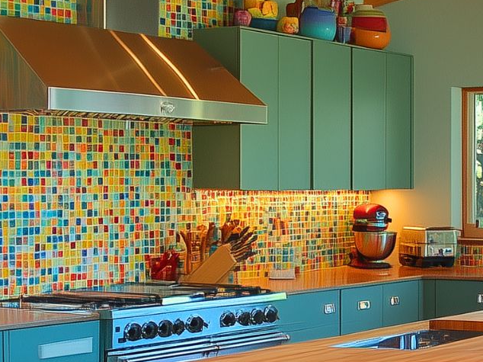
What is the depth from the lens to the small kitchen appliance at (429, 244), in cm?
750.8
